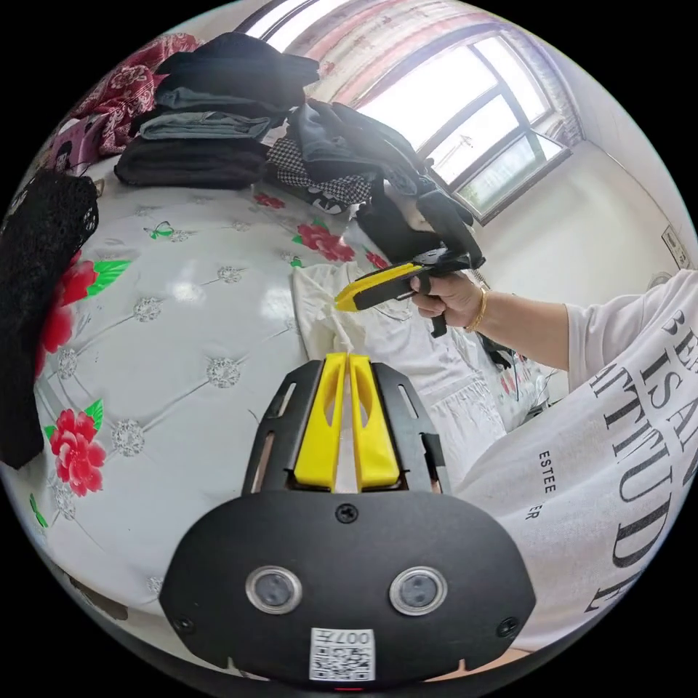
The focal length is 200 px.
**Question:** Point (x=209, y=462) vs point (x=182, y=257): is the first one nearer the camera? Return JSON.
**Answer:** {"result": true}

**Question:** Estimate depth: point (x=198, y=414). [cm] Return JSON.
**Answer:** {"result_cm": 14.5}

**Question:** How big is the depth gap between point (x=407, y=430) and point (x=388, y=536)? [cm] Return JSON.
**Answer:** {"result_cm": 3.6}

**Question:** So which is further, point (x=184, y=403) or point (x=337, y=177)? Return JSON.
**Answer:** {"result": "point (x=337, y=177)"}

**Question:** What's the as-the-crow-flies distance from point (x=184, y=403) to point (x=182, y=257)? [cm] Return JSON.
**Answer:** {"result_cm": 19.1}

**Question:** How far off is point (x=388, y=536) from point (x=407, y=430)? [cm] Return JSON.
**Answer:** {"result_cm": 4.2}

